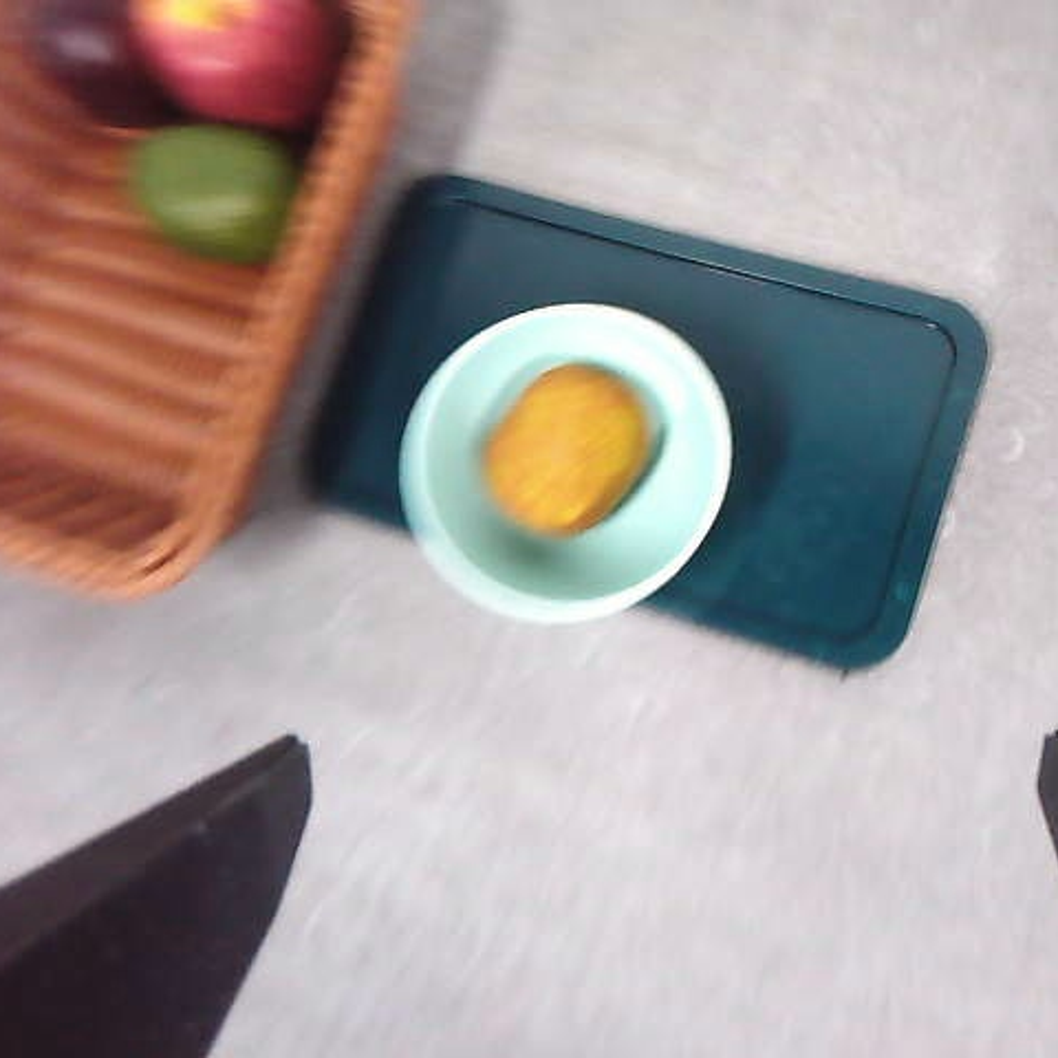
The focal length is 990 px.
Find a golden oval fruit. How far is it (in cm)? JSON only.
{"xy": [212, 192], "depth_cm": 40.2}
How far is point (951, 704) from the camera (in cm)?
39.4
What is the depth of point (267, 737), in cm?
42.3
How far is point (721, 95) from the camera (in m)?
0.450
